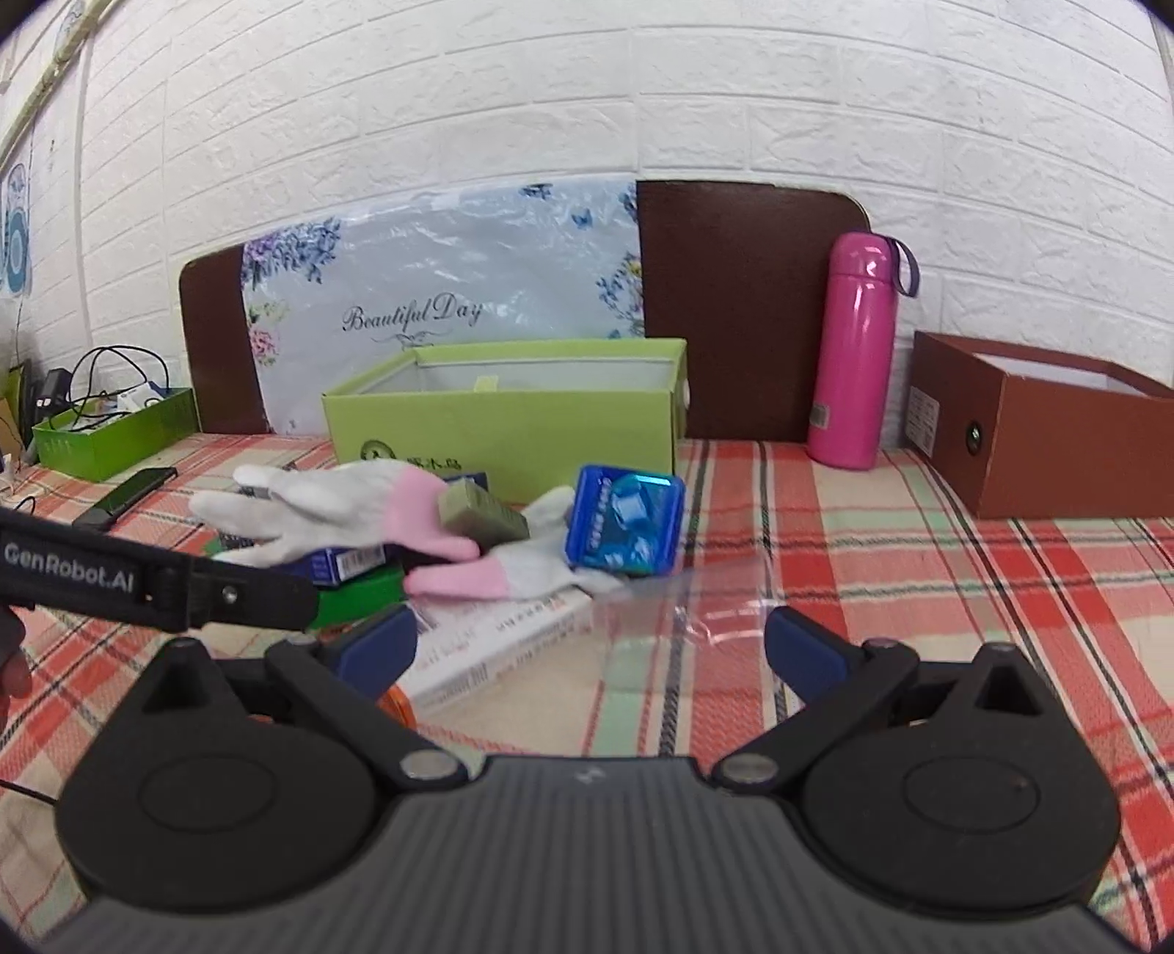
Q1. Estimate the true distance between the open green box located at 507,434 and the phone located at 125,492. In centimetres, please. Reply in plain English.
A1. The 3D distance between the open green box located at 507,434 and the phone located at 125,492 comes to 47.4 cm.

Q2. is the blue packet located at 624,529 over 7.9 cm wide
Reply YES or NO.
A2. NO.

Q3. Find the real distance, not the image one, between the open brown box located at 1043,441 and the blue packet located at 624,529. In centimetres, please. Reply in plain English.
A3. The segment joining the open brown box located at 1043,441 and the blue packet located at 624,529 has a length of 31.5 cm.

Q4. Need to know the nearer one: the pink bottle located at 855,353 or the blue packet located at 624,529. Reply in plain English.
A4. Measured from the camera, the closer of the pink bottle located at 855,353 and the blue packet located at 624,529 is the blue packet.

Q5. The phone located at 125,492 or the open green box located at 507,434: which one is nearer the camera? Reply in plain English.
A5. When the phone located at 125,492 and the open green box located at 507,434 are compared by distance to the camera, the closer is the open green box.

